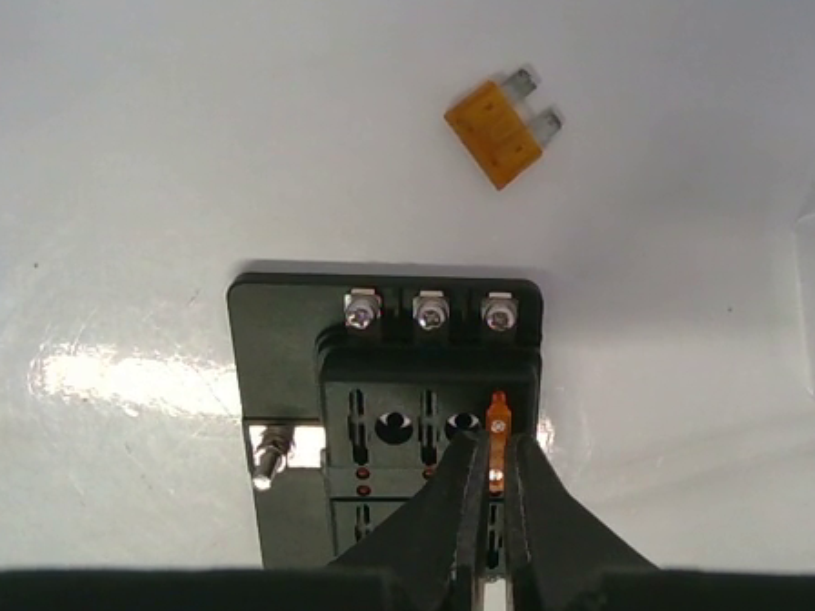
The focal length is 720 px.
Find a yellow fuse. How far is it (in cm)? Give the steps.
Position in the image: (506, 148)
Endpoints: (480, 85), (536, 159)
Size in the image = sqrt((536 - 480)^2 + (159 - 85)^2) = 93 px
Physical size: about 1.8 cm
Distance from the camera = focal length * physical size / size in the image = 720 * 1.8 / 93 = 13.9 cm
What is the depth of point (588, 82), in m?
0.143
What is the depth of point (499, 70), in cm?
14.2
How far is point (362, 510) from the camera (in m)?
0.168
